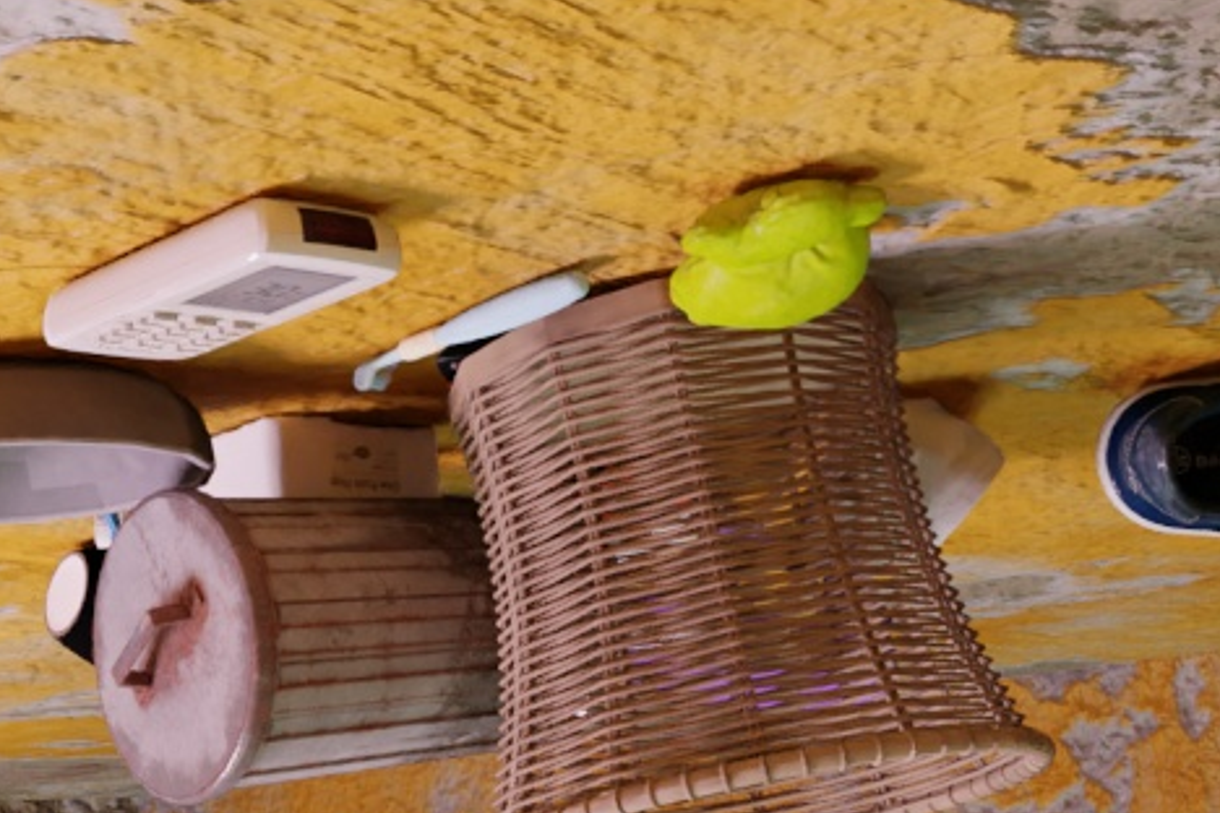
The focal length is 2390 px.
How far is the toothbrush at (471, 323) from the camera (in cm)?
94.0
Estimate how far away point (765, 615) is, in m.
1.150
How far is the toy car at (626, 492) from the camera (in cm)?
124.4
